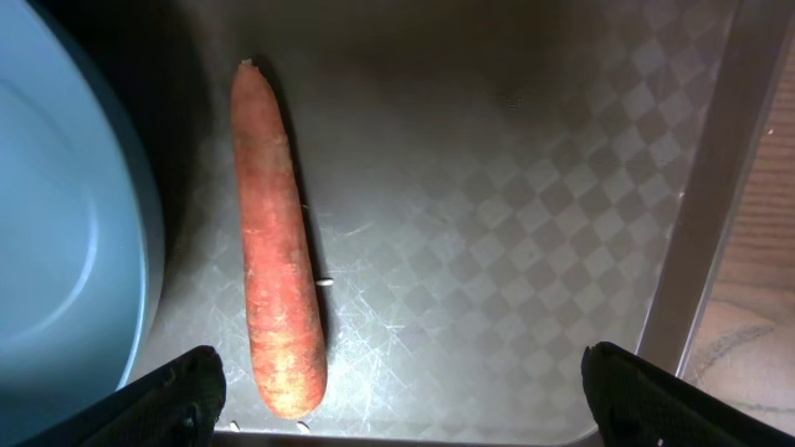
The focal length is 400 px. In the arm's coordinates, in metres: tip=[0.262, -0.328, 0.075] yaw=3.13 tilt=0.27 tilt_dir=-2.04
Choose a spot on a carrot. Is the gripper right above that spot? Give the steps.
Carrot: pixel (282, 316)
Spot straight below the gripper: (375, 263)
Gap right in the picture ≈ -0.036 m
Gap up in the picture ≈ -0.011 m
Picture right, in the arm's axes = (cos(yaw), sin(yaw)) = (cos(3.13), sin(3.13)) = (-1.000, 0.012)
Picture up, in the arm's axes = (-sin(yaw), cos(yaw)) = (-0.012, -1.000)
Move = gap right × picture right + gap up × picture up = -0.036 × (-1.000, 0.012) + (-0.011) × (-0.012, -1.000) = (0.036, 0.011) m
Goal = tip + move = (0.262, -0.328) + (0.036, 0.011) = (0.298, -0.317) m
Distance to move = √(0.036² + 0.011²) = 0.038 m
Lined up (within 0.02 m)? 0.038 ≥ 0.02, so no
